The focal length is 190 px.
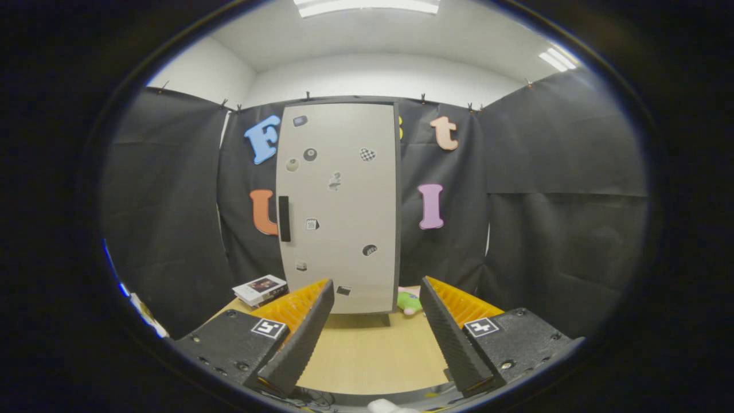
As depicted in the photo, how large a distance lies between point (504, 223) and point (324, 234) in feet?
3.540

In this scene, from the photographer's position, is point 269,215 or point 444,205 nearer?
point 269,215

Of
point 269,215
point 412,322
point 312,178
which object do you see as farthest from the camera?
point 269,215

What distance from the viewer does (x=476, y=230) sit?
1.113 m

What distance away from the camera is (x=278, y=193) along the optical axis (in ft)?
1.711

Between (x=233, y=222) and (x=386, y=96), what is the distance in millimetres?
1430

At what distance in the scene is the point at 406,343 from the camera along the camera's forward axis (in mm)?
504

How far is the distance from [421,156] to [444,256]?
0.763 m

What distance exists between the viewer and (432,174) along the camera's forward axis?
1.117m

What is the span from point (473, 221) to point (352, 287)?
0.947 metres

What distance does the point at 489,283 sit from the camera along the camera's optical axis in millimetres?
1015

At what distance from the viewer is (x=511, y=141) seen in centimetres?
84.4

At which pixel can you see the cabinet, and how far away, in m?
[338,206], 0.544 m

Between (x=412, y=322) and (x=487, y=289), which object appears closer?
(x=412, y=322)

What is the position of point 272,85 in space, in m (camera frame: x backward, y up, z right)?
(-1.058, 1.242, -0.874)

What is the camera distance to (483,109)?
1.016m

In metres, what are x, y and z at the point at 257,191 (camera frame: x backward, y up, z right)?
(-0.957, 0.117, -0.697)

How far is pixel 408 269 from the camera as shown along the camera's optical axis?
1125 mm
